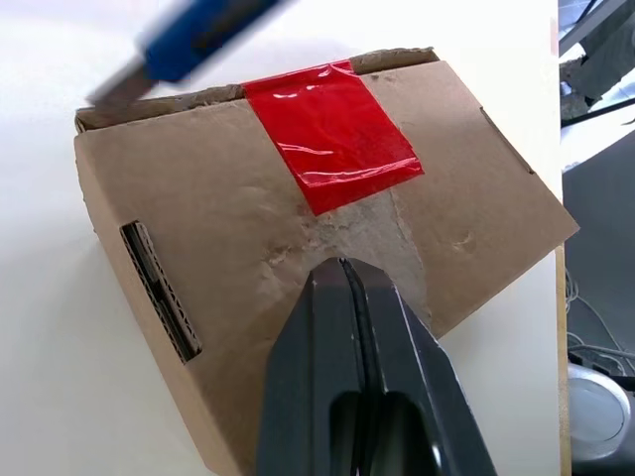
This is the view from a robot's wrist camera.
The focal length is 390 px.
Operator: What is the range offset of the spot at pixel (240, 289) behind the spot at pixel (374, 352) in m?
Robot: 0.031
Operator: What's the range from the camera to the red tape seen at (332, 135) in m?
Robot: 0.125
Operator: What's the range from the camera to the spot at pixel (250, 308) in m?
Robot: 0.092
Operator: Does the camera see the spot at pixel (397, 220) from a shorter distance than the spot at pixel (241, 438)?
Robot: No.
